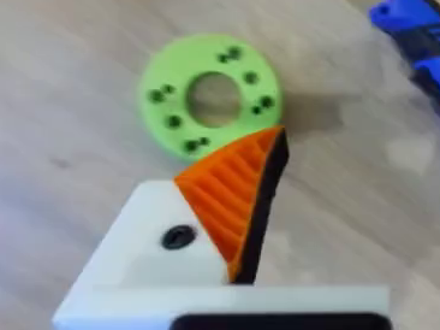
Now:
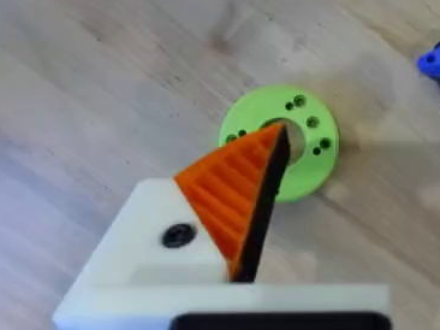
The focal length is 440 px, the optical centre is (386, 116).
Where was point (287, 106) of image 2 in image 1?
[221, 58]
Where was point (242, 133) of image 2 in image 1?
[167, 89]
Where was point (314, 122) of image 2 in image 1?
[253, 77]
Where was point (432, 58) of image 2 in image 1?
[386, 9]
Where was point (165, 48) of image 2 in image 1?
out of view
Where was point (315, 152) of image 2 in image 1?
[254, 111]
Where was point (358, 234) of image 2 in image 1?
[301, 200]
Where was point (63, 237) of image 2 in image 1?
out of view
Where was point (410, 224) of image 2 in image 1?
[358, 190]
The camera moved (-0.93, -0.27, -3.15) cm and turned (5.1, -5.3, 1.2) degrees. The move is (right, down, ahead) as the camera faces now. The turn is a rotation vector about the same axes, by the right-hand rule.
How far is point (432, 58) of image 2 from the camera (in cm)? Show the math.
Match in image 1: (386, 9)
Lens distortion: small
With the camera's turn undone = (386, 9) rotated by (-5.1, 5.3, -1.2) degrees = (425, 49)
Parallax in y = 49 - 58 = -9 px, too small to triangulate
Depth by eye ≈ 35.4 cm
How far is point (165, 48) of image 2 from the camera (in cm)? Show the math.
Match in image 1: out of view, so can't triangulate
Depth by eye ≈ 34.2 cm
